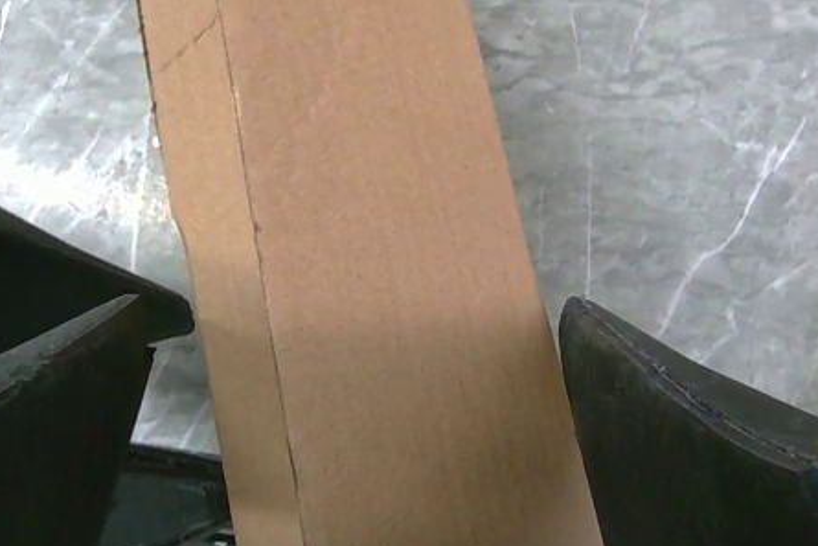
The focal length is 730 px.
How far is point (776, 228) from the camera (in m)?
0.340
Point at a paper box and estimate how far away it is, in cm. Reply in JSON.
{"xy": [326, 68], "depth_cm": 14.3}
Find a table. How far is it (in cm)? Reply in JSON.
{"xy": [693, 68], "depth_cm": 35.2}
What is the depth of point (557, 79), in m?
0.347
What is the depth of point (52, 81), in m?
0.335
